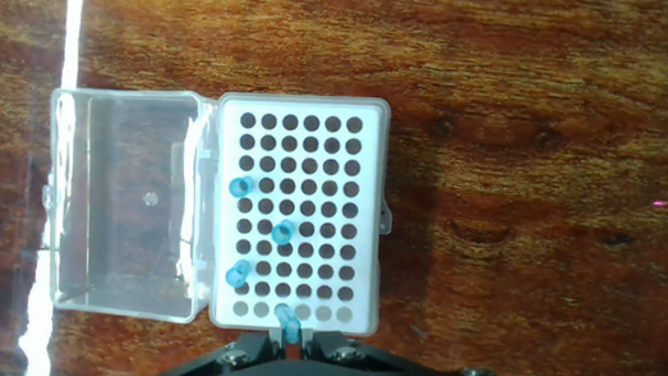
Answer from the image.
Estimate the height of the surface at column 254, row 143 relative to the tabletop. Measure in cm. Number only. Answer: 5.7
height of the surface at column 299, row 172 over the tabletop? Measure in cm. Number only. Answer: 5.7
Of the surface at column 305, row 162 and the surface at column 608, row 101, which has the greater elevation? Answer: surface at column 305, row 162
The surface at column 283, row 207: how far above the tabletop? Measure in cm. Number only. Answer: 5.7
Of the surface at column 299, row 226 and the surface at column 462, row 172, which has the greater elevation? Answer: surface at column 299, row 226
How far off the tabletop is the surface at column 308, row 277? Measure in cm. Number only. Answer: 5.8
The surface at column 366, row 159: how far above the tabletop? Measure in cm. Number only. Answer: 5.8
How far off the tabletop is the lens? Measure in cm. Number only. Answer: 33.8
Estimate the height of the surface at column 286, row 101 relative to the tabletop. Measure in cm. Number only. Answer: 5.5
